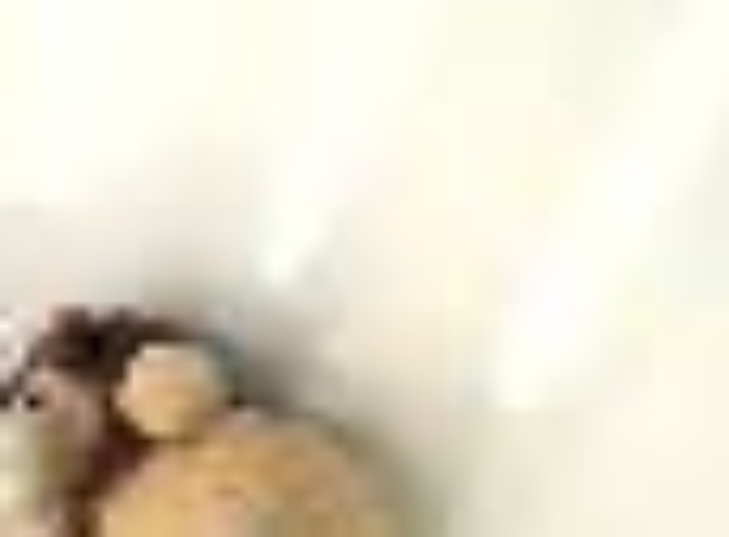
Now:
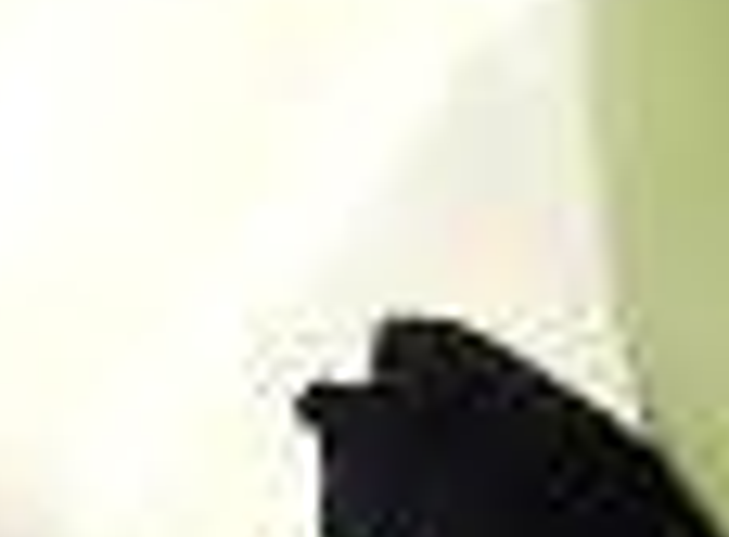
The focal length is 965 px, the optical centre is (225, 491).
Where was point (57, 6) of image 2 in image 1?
out of view
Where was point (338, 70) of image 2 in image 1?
out of view
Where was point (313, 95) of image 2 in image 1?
out of view
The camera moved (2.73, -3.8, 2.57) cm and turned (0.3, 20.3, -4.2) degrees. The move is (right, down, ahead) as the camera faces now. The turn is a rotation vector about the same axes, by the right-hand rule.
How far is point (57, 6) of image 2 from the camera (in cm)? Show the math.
In image 1: out of view, so can't triangulate
Estimated depth ~ 18.5 cm
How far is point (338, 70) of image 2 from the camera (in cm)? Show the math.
In image 1: out of view, so can't triangulate
Estimated depth ~ 17.1 cm
